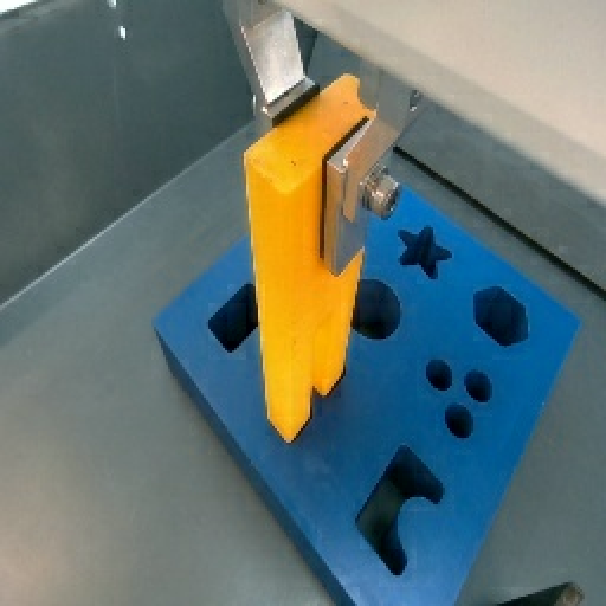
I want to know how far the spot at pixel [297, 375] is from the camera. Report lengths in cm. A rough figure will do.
18 cm
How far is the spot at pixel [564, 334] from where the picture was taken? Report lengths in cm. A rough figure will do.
27 cm
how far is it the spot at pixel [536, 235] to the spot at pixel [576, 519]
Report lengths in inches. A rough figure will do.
8 in
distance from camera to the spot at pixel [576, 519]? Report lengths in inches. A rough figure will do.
10 in
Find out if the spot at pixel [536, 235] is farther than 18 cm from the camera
yes
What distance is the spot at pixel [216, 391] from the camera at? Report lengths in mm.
243 mm
